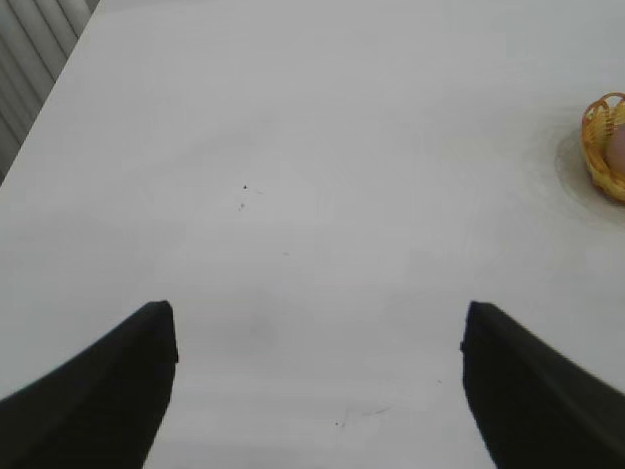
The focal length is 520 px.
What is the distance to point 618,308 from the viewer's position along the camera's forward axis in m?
0.356

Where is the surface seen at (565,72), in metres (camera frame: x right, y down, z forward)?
(0.252, -0.162, 0.511)

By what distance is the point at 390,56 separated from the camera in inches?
20.55

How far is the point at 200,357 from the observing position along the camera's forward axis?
33.7 cm

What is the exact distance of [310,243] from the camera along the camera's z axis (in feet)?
1.276

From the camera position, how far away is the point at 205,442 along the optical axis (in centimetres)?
30.7

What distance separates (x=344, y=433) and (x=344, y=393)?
0.024 m

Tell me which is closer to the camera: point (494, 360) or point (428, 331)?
point (494, 360)

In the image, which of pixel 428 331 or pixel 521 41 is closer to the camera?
pixel 428 331

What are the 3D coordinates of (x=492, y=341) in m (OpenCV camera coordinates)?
(0.037, 0.022, 0.106)

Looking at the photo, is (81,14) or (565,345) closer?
(565,345)

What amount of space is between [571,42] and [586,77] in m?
0.057

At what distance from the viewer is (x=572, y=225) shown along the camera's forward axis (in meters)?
0.401

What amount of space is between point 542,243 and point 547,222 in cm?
2.2

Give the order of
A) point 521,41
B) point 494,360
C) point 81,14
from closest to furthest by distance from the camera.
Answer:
point 494,360 < point 521,41 < point 81,14

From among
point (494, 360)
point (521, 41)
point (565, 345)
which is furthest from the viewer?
point (521, 41)

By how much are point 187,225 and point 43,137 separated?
0.540ft

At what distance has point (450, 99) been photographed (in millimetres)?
485

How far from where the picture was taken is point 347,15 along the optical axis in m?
0.562

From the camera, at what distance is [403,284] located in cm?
36.8

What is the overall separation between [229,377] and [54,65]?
522 millimetres

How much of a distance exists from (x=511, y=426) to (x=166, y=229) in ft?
1.098

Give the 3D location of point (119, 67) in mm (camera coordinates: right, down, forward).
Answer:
(-187, -163, 504)
